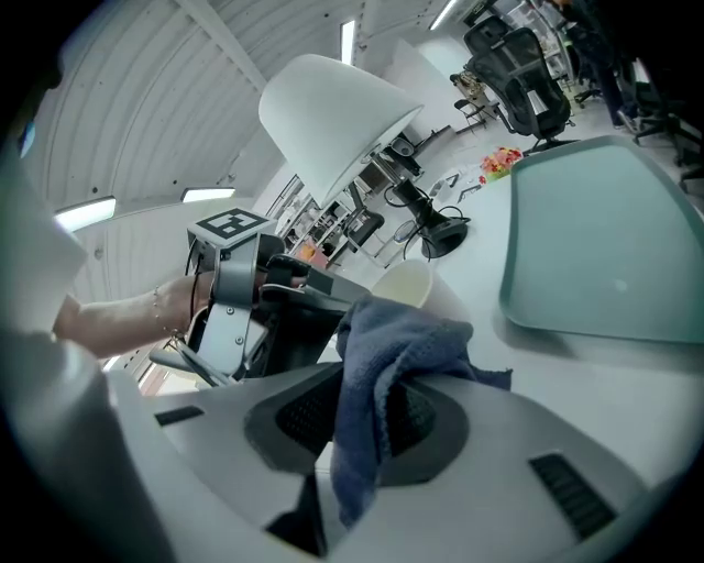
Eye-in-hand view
the dark blue cloth at pixel (388, 362) further from lens than the surface at (383, 326)
Reply YES or NO.

NO

Tell me the distance between the camera and the surface at (370, 346).

0.087 metres

Work out which of the surface at (231, 161) and the surface at (304, 147) is closer to the camera.

the surface at (304, 147)

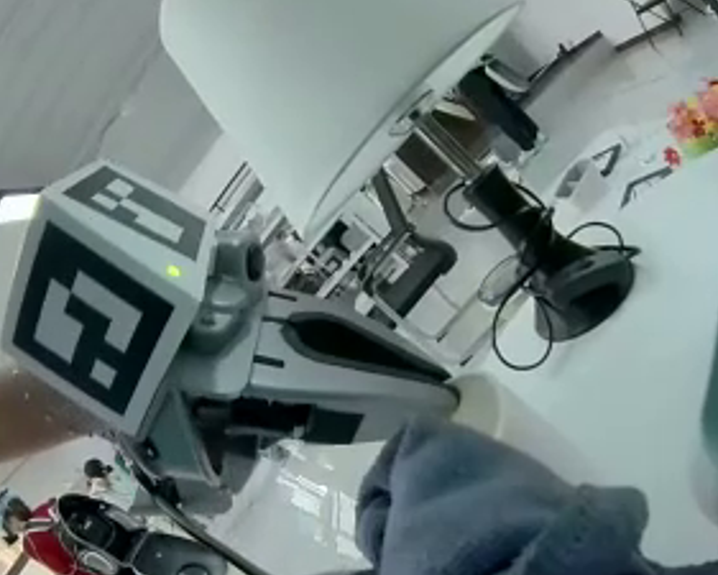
the surface at (537, 256) further from lens than the surface at (254, 438)
Reply YES or NO.

YES

Tell me the distance between the camera and the surface at (180, 499).

0.182 metres

Work out which of the surface at (476, 453) and the surface at (645, 394) is closer to the camera.

the surface at (476, 453)

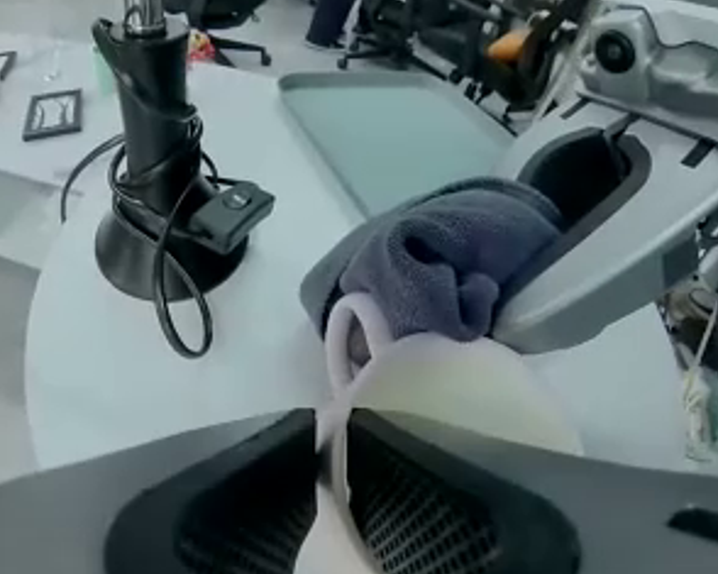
the surface at (565, 67) further from lens than the lamp at pixel (150, 135)
Reply YES or NO.

YES

Tell me the distance between the camera and the surface at (181, 489).

0.061 metres

Work out which of the mug at pixel (475, 394) and the surface at (299, 360) is closer to the camera.

the mug at pixel (475, 394)

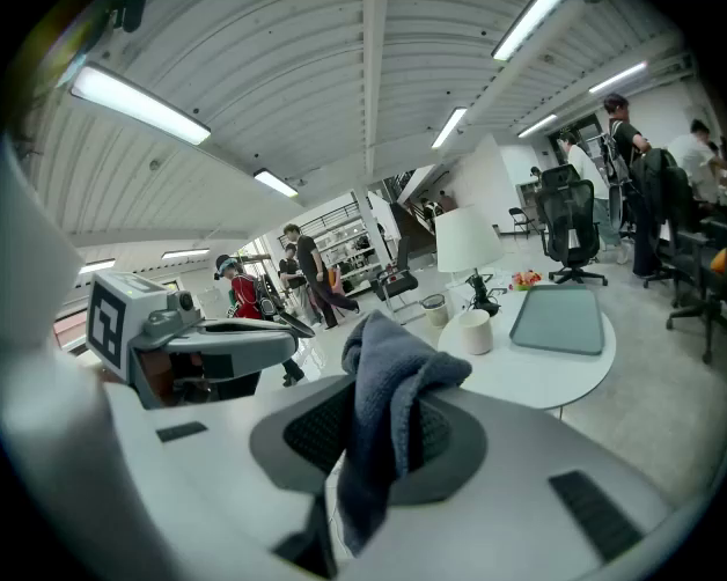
the surface at (315, 205) further from lens than the cloth at pixel (393, 365)
Reply YES or NO.

YES

Tell me the distance between the camera and the surface at (447, 141).

2.978 metres

Work out which of the surface at (308, 322) and the surface at (358, 247) is closer to the camera.

the surface at (308, 322)

